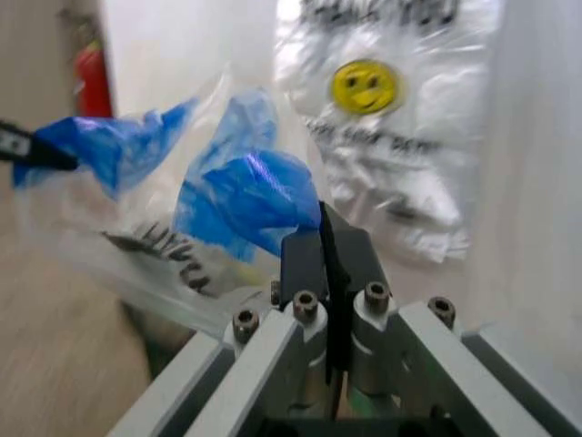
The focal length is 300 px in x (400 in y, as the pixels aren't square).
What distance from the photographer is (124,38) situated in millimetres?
802

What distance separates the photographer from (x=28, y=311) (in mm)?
657

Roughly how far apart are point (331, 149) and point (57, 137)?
1.186 feet

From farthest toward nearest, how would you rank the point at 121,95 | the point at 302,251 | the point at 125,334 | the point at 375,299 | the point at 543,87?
1. the point at 121,95
2. the point at 125,334
3. the point at 543,87
4. the point at 302,251
5. the point at 375,299

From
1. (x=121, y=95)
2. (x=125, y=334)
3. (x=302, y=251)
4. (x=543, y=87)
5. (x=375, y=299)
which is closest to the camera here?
(x=375, y=299)

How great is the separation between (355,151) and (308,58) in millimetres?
143

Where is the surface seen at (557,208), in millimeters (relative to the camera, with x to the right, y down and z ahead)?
(370, -13, 397)

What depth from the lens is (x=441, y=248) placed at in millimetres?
411

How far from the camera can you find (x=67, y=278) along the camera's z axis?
30.25 inches

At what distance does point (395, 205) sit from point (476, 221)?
5.23 inches

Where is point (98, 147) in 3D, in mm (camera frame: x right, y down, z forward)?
(-160, -46, 249)

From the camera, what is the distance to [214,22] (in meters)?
0.635

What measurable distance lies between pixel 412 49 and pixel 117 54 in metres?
0.798

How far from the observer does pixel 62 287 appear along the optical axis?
73.7 cm

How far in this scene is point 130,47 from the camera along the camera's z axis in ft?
2.610

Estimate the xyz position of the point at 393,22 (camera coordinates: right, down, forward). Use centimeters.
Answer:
(15.2, -21.2, 41.9)

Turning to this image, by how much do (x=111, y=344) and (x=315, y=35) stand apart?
0.582 metres

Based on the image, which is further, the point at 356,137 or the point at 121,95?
the point at 121,95

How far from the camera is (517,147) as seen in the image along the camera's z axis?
40.6cm

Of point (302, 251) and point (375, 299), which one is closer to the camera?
point (375, 299)

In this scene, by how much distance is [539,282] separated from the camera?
1.390 feet

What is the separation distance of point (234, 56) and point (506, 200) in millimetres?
535

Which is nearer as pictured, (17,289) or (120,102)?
(17,289)
